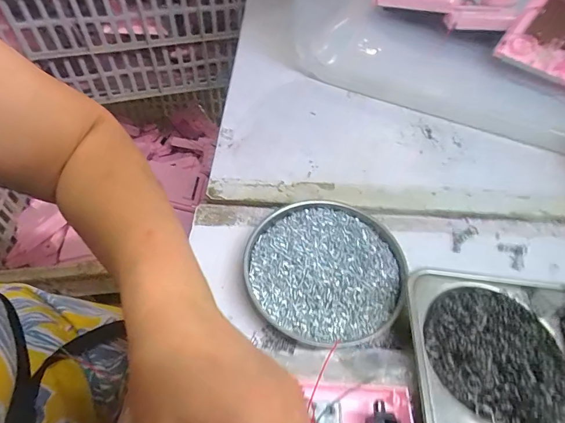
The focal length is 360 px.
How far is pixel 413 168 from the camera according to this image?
0.407 metres

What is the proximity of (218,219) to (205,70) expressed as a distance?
654 millimetres

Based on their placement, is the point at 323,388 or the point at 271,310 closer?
the point at 323,388

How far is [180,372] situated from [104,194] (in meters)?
0.157

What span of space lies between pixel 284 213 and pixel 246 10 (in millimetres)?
599

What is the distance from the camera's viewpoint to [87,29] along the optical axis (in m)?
0.736

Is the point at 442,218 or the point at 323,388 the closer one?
the point at 323,388

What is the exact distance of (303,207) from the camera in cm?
34.7

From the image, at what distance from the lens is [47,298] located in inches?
15.24

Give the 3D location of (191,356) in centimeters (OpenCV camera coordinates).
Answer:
(-4.2, 6.7, 16.5)

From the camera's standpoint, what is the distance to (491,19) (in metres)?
0.570

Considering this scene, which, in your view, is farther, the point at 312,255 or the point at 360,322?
the point at 312,255

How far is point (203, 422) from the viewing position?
0.148 meters

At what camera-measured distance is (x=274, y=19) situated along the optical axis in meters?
0.679

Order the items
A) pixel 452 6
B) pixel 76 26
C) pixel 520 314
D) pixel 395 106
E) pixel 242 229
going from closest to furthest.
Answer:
pixel 520 314 → pixel 242 229 → pixel 395 106 → pixel 452 6 → pixel 76 26

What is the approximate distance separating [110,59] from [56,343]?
0.674 metres

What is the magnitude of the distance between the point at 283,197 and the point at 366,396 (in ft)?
0.653

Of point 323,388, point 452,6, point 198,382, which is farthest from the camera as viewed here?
point 452,6

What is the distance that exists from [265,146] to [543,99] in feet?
1.204

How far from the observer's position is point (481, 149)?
1.406 ft

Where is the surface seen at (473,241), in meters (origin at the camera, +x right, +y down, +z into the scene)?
(0.187, 0.030, 0.352)

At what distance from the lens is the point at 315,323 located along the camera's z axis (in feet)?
0.945

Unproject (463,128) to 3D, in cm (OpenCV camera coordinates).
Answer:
(22.8, -10.4, 45.3)
